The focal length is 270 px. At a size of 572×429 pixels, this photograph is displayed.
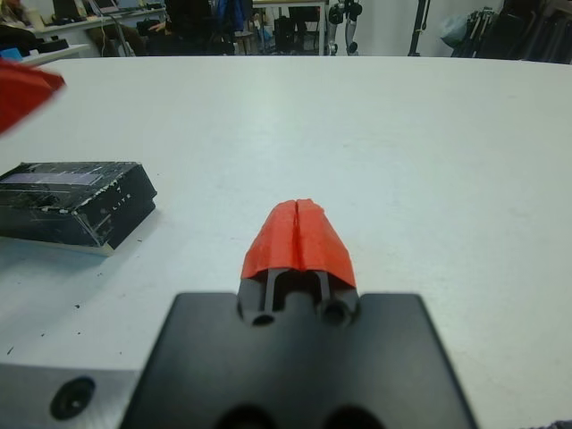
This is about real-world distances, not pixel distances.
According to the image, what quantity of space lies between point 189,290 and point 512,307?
15.4 cm

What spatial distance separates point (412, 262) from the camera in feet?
0.469

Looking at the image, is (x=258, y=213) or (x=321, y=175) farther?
(x=321, y=175)

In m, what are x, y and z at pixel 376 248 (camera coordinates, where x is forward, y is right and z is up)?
(0.152, 0.047, -0.010)

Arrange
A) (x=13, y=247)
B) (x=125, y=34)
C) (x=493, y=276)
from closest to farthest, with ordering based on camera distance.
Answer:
(x=493, y=276)
(x=13, y=247)
(x=125, y=34)

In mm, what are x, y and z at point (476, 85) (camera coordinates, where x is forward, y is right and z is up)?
(406, 280, 225)

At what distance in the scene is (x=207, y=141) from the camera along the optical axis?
278mm

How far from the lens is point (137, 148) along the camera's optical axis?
0.270 metres

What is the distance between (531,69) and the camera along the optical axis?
0.479 m

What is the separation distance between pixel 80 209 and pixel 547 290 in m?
0.237

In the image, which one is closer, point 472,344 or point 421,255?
point 472,344

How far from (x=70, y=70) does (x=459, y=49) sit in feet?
8.618

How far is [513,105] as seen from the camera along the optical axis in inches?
13.24

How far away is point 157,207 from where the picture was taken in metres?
0.190

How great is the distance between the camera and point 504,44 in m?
1.329

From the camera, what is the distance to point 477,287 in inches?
5.10

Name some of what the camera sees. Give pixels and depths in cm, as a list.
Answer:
- lid (67, 201): 14.1 cm

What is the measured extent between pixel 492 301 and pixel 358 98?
33.3cm
